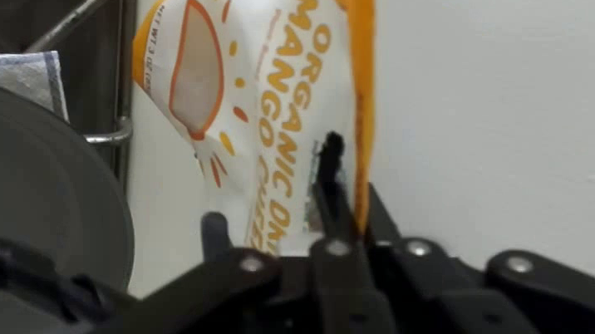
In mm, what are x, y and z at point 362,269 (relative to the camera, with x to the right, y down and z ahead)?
(13, 20, 123)

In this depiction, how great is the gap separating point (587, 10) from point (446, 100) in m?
0.073

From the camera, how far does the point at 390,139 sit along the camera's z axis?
1.066 feet

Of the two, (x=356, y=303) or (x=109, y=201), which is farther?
(x=109, y=201)

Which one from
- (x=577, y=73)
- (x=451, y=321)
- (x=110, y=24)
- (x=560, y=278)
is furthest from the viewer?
(x=110, y=24)

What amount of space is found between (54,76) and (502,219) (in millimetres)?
227

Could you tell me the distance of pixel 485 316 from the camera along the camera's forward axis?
0.102 meters

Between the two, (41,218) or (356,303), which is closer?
(356,303)

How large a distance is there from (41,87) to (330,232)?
22.1cm

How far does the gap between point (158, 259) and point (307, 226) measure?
0.288 meters

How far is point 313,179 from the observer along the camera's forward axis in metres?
0.165

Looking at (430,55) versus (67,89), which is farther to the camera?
(67,89)

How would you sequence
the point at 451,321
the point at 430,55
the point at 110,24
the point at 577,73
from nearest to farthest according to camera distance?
the point at 451,321 → the point at 577,73 → the point at 430,55 → the point at 110,24

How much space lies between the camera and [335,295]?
0.105m

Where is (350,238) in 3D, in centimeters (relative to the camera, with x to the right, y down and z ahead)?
(1.2, 1.6, 13.9)

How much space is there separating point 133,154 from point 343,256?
290 mm

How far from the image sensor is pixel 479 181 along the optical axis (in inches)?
10.86

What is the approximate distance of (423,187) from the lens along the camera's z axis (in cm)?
30.8

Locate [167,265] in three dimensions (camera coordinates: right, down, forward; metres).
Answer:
(-0.094, 0.071, 0.432)

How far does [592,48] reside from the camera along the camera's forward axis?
0.227m

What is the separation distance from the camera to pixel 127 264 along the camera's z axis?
32.5 centimetres

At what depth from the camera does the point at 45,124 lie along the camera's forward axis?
10.88 inches

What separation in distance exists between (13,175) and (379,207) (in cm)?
22.8
